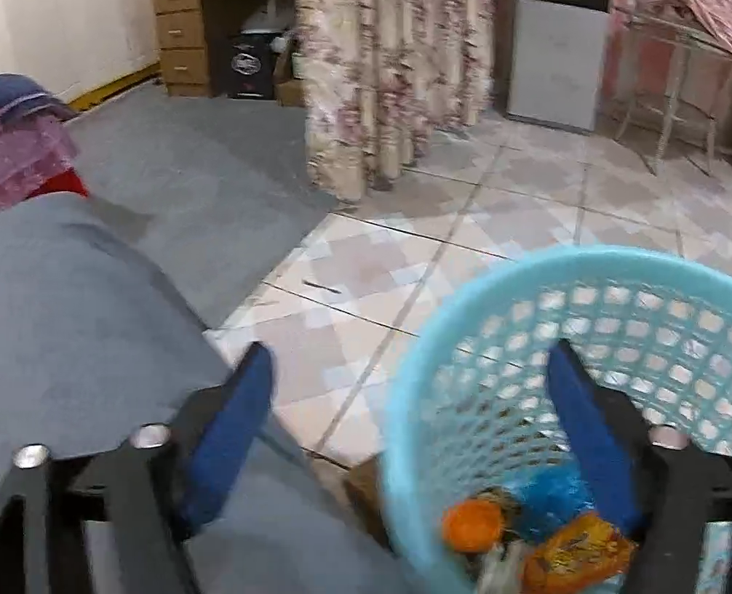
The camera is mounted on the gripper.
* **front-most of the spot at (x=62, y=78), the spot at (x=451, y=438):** The spot at (x=451, y=438).
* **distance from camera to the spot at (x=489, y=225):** 1.119 metres.
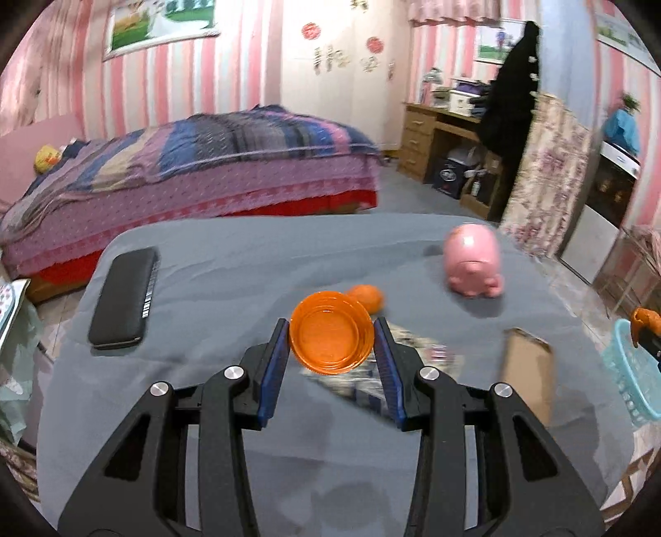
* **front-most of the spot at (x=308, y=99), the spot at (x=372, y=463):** The spot at (x=372, y=463).
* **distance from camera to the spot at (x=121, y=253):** 0.280 metres.
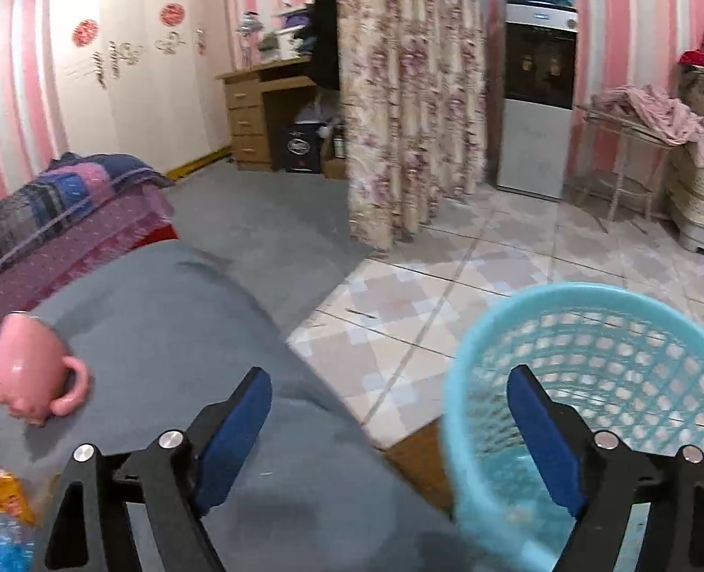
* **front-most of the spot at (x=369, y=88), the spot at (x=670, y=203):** The spot at (x=369, y=88).
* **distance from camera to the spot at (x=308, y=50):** 1.519 metres.
